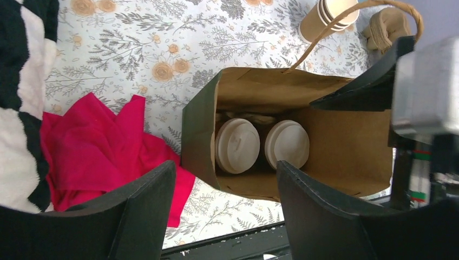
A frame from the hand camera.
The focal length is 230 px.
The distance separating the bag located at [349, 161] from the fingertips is 24 cm.
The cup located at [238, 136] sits 21 cm from the gripper's fingertips.
